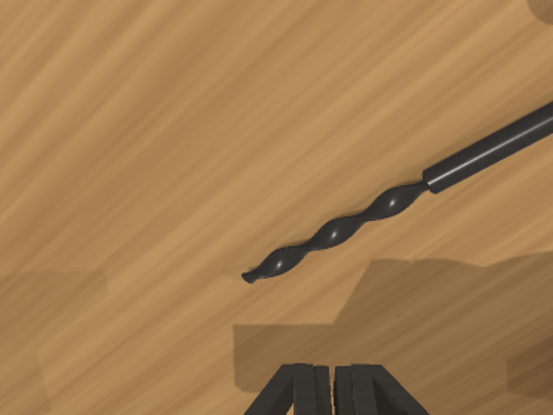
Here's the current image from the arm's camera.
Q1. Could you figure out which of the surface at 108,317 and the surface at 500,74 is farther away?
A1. the surface at 108,317

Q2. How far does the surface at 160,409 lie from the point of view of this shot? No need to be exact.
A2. 18 cm

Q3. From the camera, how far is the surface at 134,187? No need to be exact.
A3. 14 cm

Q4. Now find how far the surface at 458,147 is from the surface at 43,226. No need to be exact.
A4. 8 cm

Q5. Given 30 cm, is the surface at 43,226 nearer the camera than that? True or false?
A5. true

